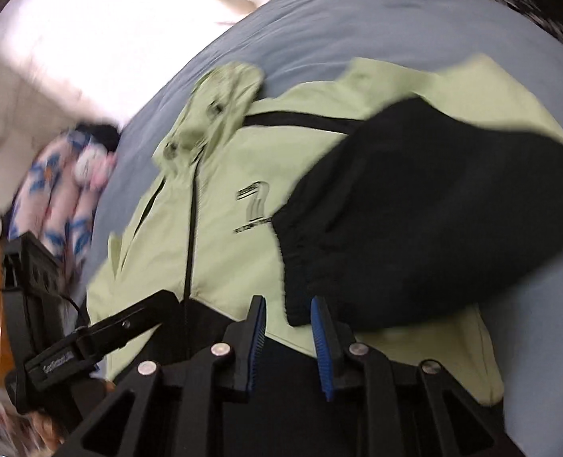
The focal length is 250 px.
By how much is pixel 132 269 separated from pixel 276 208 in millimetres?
306

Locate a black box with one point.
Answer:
(32,275)

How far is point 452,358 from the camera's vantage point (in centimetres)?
10.6

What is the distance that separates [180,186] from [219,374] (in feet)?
1.170

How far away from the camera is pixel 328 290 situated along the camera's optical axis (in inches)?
6.36

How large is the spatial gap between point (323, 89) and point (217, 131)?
0.175 metres

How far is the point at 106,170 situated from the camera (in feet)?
2.604

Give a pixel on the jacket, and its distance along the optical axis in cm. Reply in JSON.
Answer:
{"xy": [231, 268], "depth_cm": 24.0}

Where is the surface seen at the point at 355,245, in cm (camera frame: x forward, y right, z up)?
(16.3, 5.1, -1.2)

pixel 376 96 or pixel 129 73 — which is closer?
pixel 376 96

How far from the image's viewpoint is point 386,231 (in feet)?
0.489

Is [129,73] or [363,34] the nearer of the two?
[363,34]

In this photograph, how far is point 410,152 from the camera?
15.0cm

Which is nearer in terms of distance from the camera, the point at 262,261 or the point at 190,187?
the point at 262,261

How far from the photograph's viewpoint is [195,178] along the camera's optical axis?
0.356 metres

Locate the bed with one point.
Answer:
(367, 16)

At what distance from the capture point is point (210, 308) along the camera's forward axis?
23.3 cm

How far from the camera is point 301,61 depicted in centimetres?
34.5

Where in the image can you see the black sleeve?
[439, 220]

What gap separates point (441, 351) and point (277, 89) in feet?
1.264

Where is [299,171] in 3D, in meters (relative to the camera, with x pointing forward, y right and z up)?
(0.238, 0.018, 0.056)
